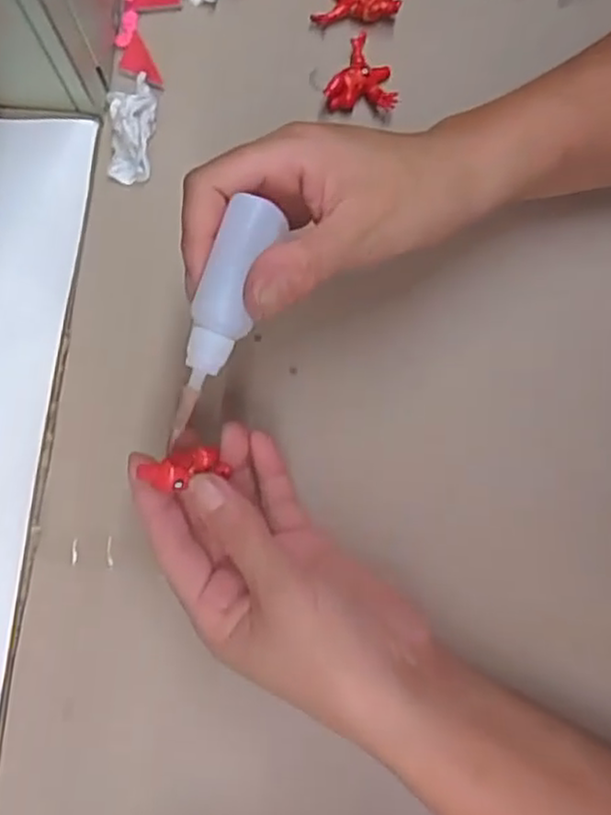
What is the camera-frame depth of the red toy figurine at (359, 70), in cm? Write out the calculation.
Opposite edges: (352, 38), (352, 112)
Actual size across the line of sight ≈ 4.1 cm
Size in the image = 112 - 38 = 74 px
Focal length ≈ 710 px
Distance = focal length * actual size / size in the image = 710 * 4.1 / 74 = 39.3 cm
